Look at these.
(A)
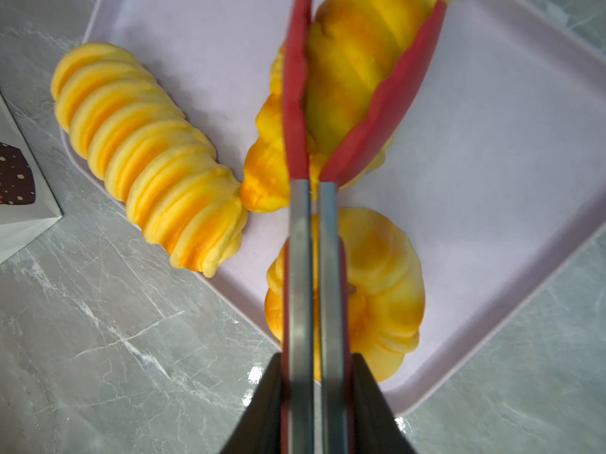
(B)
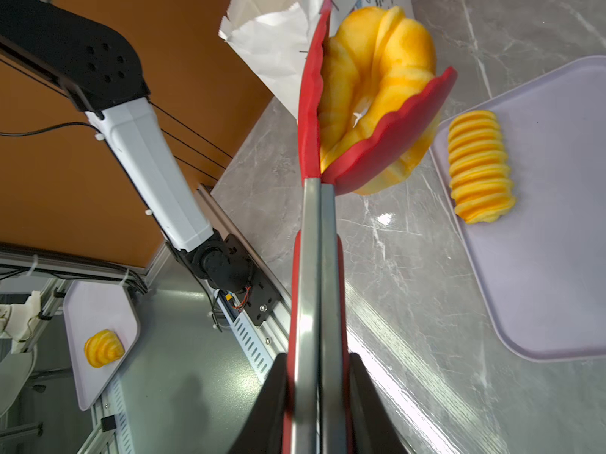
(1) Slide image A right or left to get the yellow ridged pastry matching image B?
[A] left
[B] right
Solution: B
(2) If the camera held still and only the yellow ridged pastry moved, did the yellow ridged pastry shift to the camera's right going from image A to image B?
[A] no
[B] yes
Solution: B
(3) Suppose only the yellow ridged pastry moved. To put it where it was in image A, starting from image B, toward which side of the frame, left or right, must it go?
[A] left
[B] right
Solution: A
